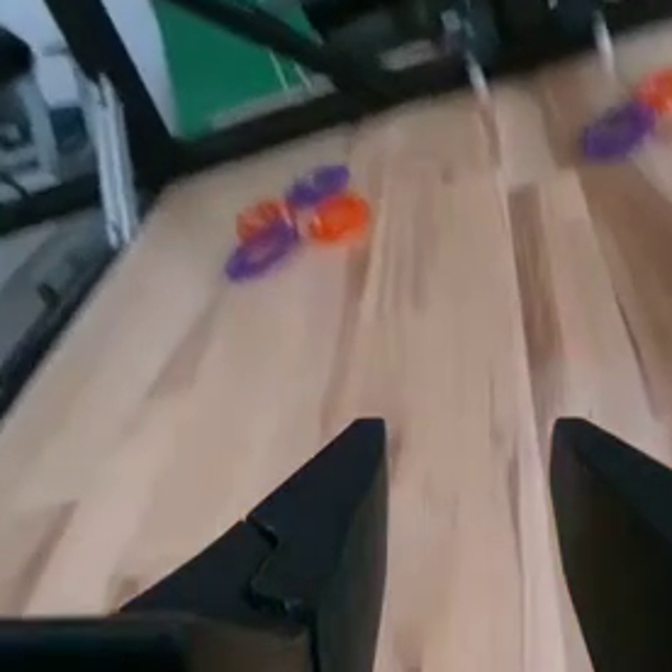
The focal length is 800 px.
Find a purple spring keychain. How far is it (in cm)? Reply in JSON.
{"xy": [320, 186], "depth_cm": 58.8}
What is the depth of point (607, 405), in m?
0.308
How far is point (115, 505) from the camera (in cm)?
36.5
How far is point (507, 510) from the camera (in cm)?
28.2
